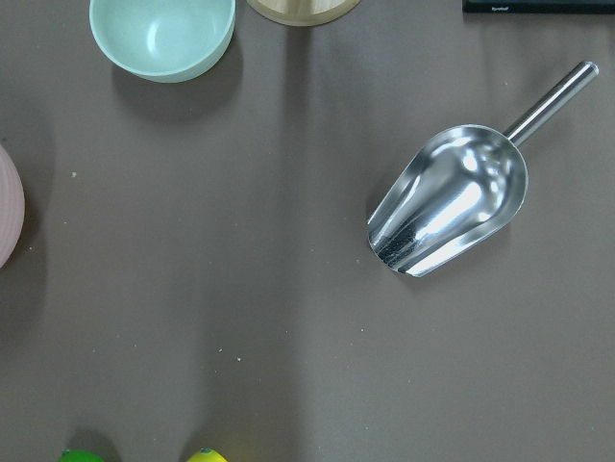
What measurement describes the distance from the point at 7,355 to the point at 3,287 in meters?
0.066

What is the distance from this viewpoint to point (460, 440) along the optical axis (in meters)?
0.394

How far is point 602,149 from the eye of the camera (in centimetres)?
41.8

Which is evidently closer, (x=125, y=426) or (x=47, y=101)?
(x=125, y=426)

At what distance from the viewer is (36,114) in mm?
455

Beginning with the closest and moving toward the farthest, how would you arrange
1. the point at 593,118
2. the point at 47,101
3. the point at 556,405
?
the point at 556,405 < the point at 593,118 < the point at 47,101

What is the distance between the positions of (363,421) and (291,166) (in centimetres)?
24.5

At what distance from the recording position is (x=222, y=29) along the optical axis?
43.2cm

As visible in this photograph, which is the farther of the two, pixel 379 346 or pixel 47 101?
pixel 47 101

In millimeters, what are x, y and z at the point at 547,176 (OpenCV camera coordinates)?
(224, -50, 418)

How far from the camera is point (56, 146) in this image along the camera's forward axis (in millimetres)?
450

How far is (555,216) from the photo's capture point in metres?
0.413

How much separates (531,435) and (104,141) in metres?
0.489

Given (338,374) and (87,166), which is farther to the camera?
(87,166)

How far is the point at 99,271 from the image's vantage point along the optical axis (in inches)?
16.99

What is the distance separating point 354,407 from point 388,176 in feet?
0.710

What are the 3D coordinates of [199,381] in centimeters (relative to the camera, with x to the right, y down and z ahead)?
(-10.2, 14.1, 41.3)

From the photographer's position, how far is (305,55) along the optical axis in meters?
0.446

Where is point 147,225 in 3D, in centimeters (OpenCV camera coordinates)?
(-15.7, -0.4, 43.4)

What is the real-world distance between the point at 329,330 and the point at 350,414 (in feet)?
0.251

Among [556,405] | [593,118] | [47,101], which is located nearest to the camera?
[556,405]

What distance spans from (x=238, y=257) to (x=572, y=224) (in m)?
0.313

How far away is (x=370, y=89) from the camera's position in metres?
0.438
